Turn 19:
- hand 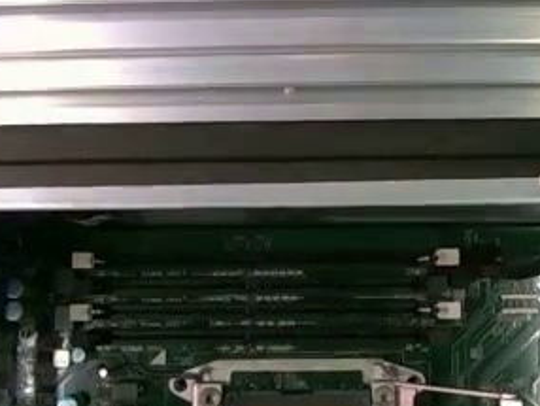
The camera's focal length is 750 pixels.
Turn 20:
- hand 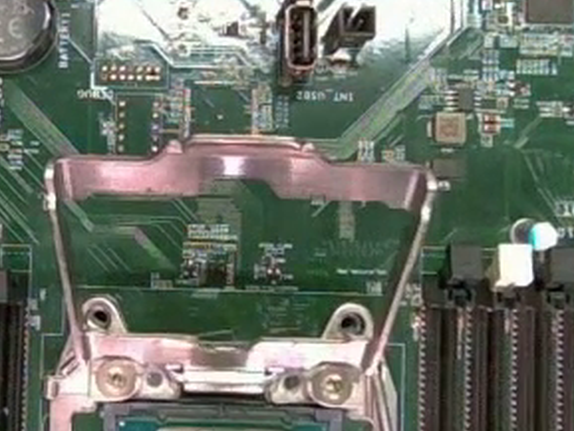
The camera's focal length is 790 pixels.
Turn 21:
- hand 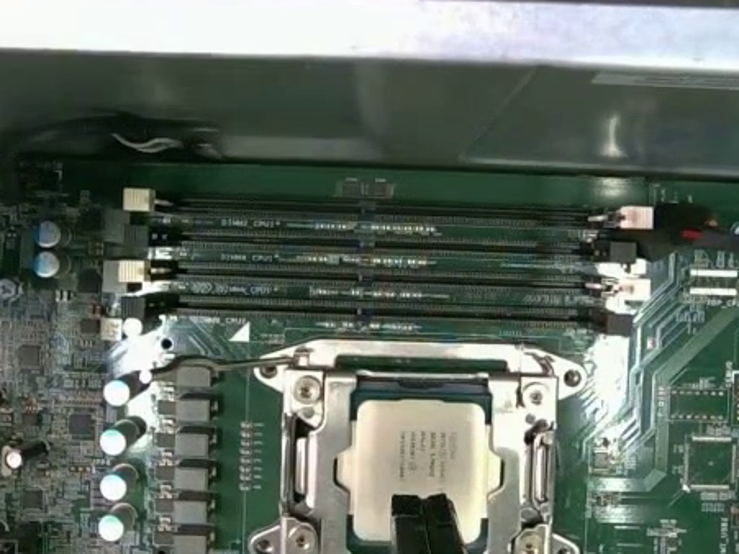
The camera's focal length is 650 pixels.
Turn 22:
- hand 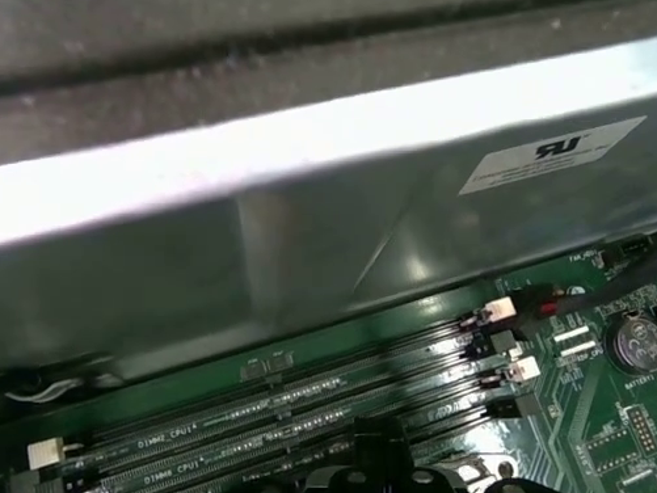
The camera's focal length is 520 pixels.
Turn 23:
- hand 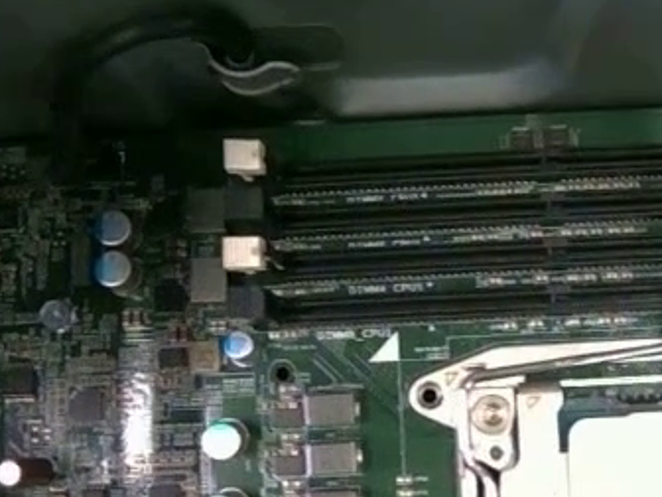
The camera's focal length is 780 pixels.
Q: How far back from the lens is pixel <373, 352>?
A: 6.6 inches
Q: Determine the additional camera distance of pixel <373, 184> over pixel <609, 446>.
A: 0.9 inches
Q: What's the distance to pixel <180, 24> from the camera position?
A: 5.7 inches
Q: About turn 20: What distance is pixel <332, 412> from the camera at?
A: 6.7 inches
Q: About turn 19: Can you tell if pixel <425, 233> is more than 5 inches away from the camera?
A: yes
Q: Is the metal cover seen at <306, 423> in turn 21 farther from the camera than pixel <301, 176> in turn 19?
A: yes
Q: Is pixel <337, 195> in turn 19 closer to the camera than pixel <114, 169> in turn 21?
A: yes
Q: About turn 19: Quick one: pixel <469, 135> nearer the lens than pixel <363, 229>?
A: yes
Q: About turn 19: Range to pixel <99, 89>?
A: 13.6 inches
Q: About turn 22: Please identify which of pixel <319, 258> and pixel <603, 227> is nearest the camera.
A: pixel <319, 258>
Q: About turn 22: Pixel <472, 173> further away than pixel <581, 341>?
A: no
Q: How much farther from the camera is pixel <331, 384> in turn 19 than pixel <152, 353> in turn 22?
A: 5.6 inches
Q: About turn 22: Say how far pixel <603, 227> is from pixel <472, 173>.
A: 4.6 inches
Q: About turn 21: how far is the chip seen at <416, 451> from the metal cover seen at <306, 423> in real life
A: 1.4 inches
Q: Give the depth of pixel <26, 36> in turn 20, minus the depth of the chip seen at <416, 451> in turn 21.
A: -1.1 inches
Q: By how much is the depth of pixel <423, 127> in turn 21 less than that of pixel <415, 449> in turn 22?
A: 1.1 inches
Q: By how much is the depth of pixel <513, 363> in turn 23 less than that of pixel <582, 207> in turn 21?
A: 1.3 inches
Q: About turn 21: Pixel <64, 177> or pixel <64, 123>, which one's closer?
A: pixel <64, 123>
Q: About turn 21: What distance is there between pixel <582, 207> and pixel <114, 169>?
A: 5.7 inches
